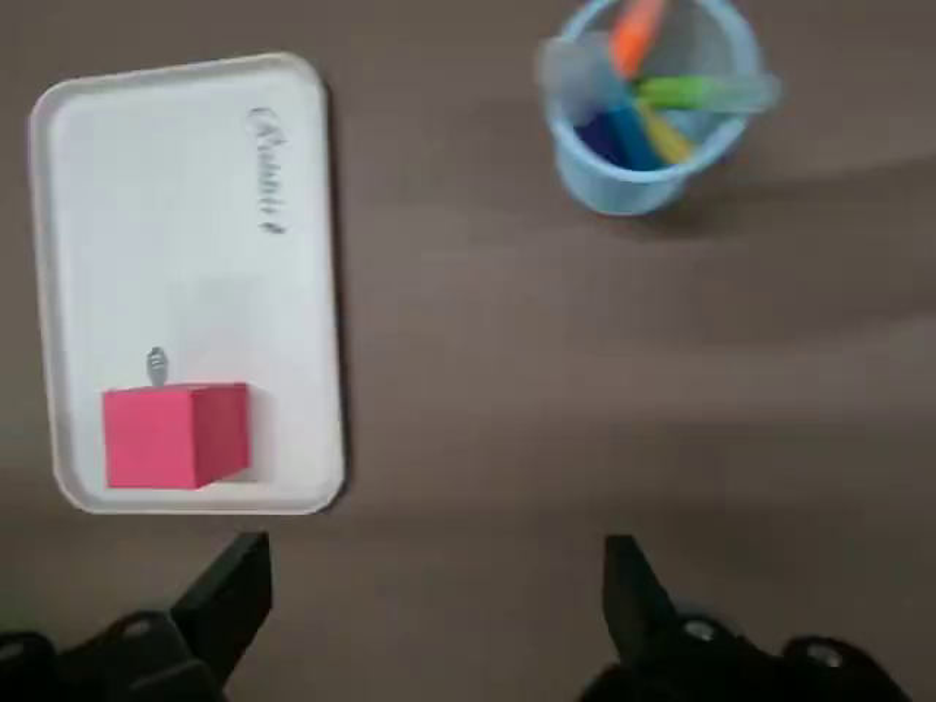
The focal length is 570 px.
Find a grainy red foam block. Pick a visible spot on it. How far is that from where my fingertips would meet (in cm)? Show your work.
Where the fingertips would meet: at (440, 543), depth: about 15.6 cm
Grainy red foam block: at (173, 438), depth: about 33.6 cm
Ahead = object depth - fingertip depth = 33.6 - 15.6 = 18.0 cm
Right of the fingertips: about -16.9 cm
Down from the fingertips: about -0.4 cm
Total distance = sqrt(ahead^2 + right^2 + down^2) = sqrt(18.0^2 + (-16.9)^2 + (-0.4)^2) = 24.7 cm
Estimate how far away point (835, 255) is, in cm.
33.1
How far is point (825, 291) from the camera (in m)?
0.333
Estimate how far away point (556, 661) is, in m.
0.370
